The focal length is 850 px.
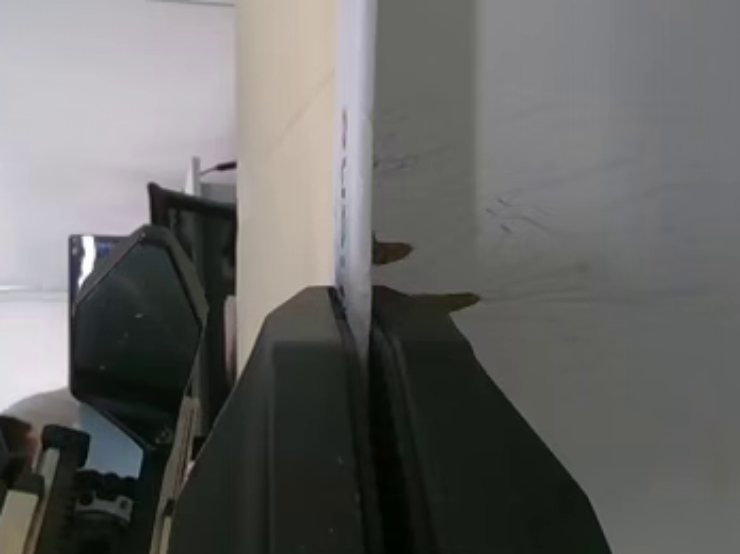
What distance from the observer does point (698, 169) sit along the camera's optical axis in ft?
0.42

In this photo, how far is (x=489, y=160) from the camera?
0.12 m

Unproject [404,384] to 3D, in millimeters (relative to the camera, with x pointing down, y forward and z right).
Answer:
(9, 75, 3)

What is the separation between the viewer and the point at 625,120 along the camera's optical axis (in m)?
0.12

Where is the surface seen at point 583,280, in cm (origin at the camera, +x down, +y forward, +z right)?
(0.0, 12.2, 3.0)

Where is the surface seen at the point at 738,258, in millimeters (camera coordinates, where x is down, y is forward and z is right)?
(-3, 131, 54)

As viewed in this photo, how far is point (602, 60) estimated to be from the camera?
0.12 meters

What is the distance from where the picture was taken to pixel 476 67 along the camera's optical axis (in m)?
0.12

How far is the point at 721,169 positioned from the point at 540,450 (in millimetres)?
76

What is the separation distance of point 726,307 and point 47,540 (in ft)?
0.60

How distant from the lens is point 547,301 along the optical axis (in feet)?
0.40

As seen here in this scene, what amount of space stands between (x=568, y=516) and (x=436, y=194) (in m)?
0.06

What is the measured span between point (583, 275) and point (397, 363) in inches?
2.10

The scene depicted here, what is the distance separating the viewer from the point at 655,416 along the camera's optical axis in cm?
12.7

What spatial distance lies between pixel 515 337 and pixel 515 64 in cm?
3.8

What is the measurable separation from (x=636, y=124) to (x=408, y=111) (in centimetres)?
3.4

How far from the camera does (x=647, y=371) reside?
126 millimetres

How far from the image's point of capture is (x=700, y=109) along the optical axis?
130 mm
